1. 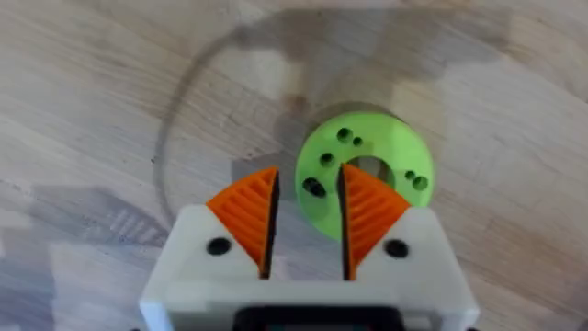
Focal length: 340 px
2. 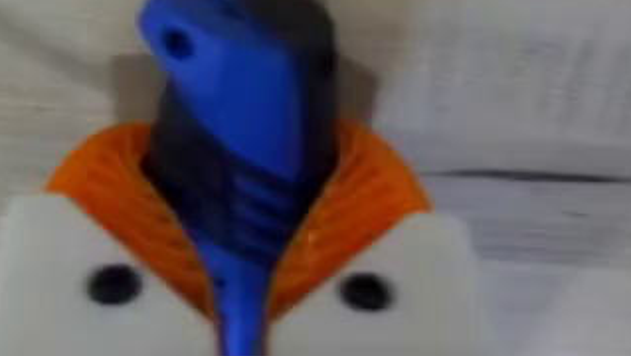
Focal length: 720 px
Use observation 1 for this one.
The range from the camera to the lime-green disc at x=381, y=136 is twenty centimetres.
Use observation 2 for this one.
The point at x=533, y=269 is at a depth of twenty-five centimetres.
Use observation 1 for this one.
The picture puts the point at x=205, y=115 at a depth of twenty-two centimetres.
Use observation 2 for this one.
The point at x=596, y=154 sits twenty-two centimetres from the camera.
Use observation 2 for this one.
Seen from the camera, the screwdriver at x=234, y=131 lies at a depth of eighteen centimetres.
